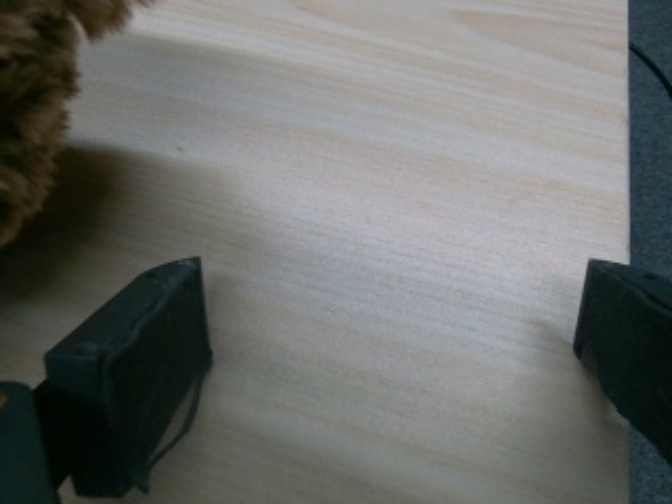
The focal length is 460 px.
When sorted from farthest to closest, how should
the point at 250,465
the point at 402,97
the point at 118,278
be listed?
the point at 402,97
the point at 118,278
the point at 250,465

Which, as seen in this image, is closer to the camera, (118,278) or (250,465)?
(250,465)

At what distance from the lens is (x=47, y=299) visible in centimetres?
11.1

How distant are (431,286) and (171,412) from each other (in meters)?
0.063

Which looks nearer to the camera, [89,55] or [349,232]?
[349,232]

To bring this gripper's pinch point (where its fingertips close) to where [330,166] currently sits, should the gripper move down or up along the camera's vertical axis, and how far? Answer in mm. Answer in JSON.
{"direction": "up", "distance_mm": 30}

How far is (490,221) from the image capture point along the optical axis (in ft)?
0.381

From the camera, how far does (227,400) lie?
0.321ft

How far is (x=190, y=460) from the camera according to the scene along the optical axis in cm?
9.2

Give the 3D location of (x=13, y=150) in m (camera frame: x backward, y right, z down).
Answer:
(-0.070, -0.048, -0.015)

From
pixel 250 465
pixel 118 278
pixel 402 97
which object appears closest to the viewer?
pixel 250 465

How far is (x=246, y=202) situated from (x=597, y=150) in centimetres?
9.9

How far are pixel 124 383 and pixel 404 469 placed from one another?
0.185 feet

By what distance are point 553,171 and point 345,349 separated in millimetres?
76

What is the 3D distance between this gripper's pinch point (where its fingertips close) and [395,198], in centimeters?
2.3

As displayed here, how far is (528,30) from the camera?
0.152 metres

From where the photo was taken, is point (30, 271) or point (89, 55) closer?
point (30, 271)

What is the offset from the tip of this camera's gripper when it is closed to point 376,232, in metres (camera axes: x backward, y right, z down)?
(-0.004, -0.002, -0.012)

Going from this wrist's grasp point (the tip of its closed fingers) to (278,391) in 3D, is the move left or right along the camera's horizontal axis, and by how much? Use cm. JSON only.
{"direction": "left", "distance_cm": 2.5}

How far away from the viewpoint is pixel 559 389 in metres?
0.096

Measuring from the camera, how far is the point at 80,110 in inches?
5.56

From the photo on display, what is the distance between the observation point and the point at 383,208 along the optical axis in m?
0.119

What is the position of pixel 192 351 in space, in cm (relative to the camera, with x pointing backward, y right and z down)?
(-8.3, -2.6, 1.8)

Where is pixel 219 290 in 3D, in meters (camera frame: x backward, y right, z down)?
(-0.110, -0.028, 0.009)

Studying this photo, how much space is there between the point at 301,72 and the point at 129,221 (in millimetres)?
70

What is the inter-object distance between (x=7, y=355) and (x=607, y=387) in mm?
126

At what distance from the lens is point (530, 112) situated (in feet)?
0.440
